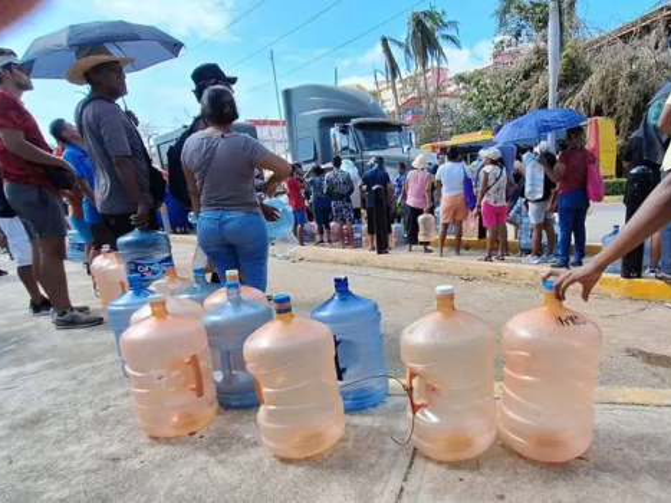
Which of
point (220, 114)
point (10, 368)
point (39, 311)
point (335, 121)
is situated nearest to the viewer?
point (220, 114)

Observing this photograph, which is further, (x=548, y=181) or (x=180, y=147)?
(x=548, y=181)

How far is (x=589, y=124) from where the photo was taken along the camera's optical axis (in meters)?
14.0

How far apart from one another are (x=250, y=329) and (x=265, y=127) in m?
35.2

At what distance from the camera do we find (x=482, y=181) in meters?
5.82

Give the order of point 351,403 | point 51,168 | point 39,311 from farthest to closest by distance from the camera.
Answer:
1. point 39,311
2. point 51,168
3. point 351,403

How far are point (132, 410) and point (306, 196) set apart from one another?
10314 mm

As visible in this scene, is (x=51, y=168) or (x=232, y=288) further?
(x=51, y=168)

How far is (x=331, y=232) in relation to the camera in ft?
30.5

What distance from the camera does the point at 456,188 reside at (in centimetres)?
627

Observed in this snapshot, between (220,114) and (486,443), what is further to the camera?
(220,114)

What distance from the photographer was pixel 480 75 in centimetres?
2121

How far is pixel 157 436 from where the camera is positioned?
6.96 feet

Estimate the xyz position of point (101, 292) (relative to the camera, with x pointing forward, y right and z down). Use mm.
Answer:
(4530, -2159, 385)

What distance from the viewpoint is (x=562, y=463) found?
1.51 m

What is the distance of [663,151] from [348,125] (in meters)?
10.2

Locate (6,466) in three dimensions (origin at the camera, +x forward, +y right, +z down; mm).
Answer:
(2091, -1363, 908)

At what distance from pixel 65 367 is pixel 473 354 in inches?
110

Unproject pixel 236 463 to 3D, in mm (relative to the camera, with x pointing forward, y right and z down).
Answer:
(1832, -380, 845)

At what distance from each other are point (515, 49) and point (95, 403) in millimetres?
21966

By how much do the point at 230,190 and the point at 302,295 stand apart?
7.57 feet

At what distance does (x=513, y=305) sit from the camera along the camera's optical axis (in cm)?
374

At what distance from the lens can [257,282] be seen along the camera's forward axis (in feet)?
10.1
